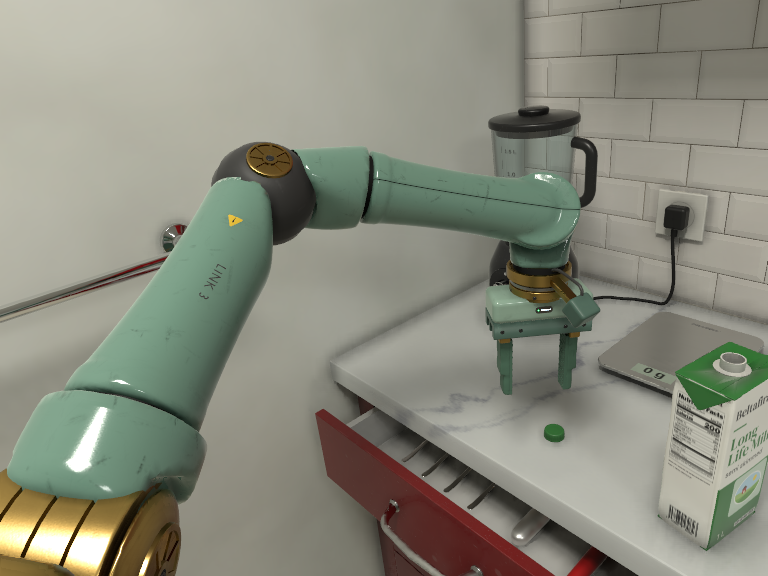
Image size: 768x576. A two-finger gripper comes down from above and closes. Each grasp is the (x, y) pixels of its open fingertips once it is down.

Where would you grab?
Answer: [[536, 433], [572, 437]]

